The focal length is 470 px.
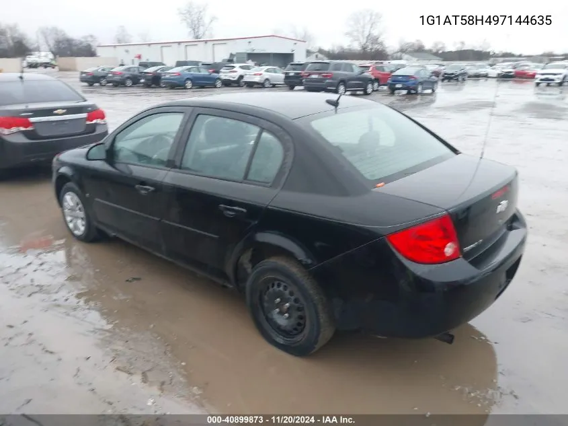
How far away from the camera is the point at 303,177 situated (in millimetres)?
2965

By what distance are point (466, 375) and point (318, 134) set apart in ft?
5.95

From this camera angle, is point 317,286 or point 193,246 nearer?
point 317,286

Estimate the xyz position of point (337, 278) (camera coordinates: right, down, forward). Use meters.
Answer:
(0.32, 0.39, 2.77)

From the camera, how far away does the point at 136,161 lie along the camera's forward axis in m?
4.12

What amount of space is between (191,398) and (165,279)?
5.32 ft

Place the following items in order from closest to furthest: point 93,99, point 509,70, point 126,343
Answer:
point 126,343
point 93,99
point 509,70

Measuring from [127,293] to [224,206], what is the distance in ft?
4.58

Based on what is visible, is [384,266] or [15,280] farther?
[15,280]

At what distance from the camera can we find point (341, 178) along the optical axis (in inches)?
112

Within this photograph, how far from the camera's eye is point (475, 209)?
2738mm

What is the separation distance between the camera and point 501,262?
2.86 meters

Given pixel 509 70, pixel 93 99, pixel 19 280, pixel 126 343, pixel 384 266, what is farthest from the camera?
pixel 509 70

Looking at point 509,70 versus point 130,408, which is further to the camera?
point 509,70

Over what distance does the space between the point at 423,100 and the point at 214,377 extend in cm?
2094

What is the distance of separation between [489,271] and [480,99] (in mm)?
22175

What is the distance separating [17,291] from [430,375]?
3.45 m

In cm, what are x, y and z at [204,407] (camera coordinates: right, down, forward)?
(-46, 114, 276)

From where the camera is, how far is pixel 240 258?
331 cm

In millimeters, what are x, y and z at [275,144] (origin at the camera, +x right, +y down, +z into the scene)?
(-55, -464, 3186)

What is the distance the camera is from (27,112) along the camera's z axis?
6875mm

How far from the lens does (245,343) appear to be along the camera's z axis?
333 cm

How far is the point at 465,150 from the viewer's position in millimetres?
9602
